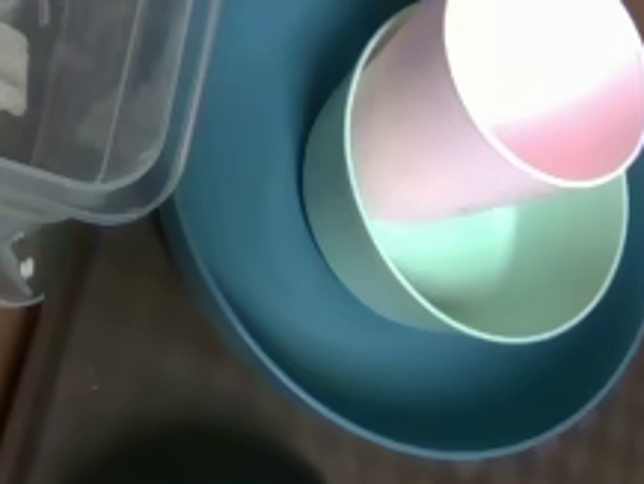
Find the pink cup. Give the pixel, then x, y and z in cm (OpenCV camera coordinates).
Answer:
[544, 60], at (6.6, -5.5, 32.5)

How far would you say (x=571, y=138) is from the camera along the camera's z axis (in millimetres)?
331

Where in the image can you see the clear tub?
(143,34)

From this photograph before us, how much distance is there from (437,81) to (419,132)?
19mm

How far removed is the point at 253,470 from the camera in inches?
12.82

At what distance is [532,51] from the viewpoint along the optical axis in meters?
0.322

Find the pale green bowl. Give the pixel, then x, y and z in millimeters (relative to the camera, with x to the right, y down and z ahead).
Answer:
[503,253], at (63, 5, 375)

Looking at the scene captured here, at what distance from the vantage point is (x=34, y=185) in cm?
20.3

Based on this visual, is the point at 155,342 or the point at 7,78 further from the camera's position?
the point at 155,342

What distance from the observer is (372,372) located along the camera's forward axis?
349 mm

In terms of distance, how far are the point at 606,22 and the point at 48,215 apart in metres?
0.195

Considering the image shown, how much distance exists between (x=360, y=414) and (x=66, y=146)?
4.99 inches

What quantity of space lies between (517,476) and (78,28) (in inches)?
9.22

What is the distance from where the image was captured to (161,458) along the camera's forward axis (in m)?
0.308

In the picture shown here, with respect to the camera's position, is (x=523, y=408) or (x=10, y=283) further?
(x=523, y=408)

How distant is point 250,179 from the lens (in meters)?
0.341

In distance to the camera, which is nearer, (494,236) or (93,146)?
(93,146)

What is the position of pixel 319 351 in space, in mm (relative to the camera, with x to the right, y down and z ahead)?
(-2, 38, 342)

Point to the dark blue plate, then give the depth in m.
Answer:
[277,146], 0.350 m

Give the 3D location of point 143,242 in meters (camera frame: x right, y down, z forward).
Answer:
(-0.060, 0.000, 0.320)

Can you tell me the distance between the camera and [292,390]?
292 mm
